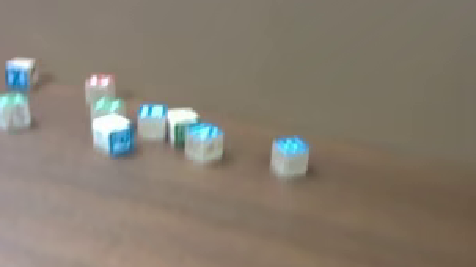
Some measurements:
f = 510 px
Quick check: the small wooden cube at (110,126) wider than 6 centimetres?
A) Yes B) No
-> B) No
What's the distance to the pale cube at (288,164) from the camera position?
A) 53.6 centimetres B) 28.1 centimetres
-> A) 53.6 centimetres
